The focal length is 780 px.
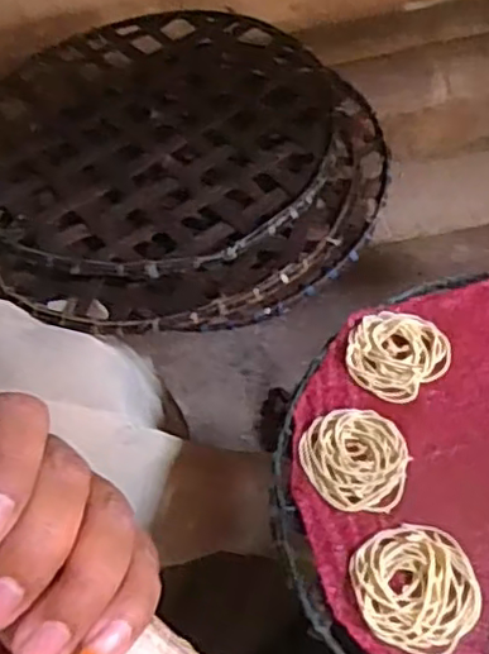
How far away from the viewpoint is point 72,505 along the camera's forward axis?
0.21 metres

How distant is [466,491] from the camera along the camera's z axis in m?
0.50

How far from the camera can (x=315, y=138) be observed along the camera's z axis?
70.8 cm

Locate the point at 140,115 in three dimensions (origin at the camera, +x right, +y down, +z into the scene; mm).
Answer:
(-104, -212, 777)

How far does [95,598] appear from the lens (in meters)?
0.21

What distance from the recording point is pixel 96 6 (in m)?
0.98

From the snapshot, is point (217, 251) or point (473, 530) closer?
point (473, 530)

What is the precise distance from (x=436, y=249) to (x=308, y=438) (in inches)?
26.60

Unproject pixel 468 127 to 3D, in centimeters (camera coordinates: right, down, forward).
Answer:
(34.6, -30.9, 118.2)

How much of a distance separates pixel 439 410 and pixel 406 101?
402mm

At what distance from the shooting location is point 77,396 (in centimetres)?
58.4

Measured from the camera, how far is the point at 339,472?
0.51m

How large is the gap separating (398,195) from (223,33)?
0.28 meters

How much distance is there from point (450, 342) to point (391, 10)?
2.085 ft

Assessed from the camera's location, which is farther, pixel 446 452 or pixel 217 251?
pixel 217 251

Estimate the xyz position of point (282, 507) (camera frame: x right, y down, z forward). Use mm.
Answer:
(24, 115, 500)

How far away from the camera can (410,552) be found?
0.47 metres

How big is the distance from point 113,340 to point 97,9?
50.9 cm

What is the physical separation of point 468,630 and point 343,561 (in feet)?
0.26

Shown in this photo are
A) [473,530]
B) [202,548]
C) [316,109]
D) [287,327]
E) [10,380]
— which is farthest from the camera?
[287,327]

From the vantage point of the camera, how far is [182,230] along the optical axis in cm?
67.5

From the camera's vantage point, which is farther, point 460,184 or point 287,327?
point 287,327

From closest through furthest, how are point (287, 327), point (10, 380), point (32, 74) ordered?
point (10, 380) < point (32, 74) < point (287, 327)
